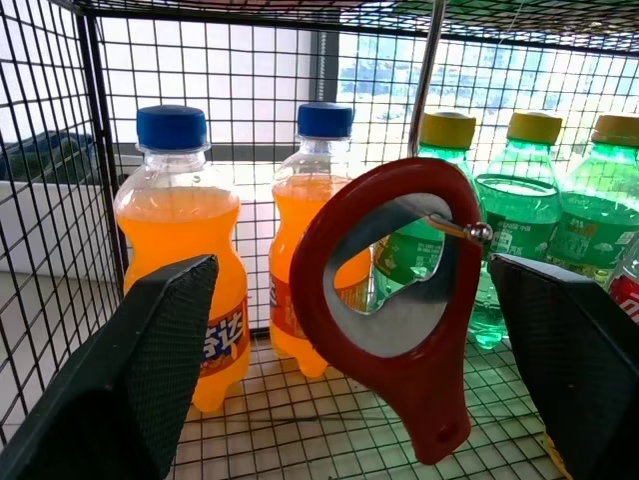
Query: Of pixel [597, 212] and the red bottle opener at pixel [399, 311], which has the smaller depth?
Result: The red bottle opener at pixel [399, 311]
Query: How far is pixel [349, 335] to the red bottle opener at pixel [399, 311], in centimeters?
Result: 1.8 centimeters
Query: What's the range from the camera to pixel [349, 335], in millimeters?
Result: 92 millimeters
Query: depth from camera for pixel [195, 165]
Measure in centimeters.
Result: 18.8 centimeters
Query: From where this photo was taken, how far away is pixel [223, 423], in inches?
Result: 9.8 inches
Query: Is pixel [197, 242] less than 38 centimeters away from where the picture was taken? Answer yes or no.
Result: Yes
